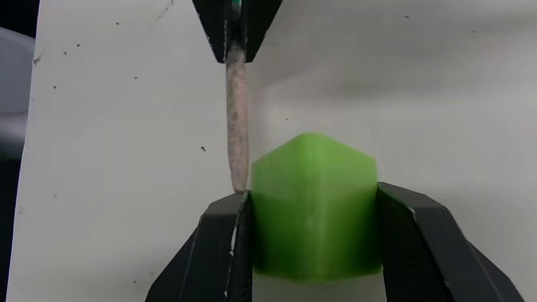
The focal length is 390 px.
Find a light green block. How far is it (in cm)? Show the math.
Pixel: (313, 186)
Opposite edges: (311, 133), (317, 280)
Apparent span = √((317 - 311)² + (280 - 133)²) = 147 px
True span ≈ 3.0 cm
Depth = focal length × true span / apparent span = 390 × 3.0 / 147 = 8.0 cm
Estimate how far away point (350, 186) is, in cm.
8.5
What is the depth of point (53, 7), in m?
0.126
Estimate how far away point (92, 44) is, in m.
0.121
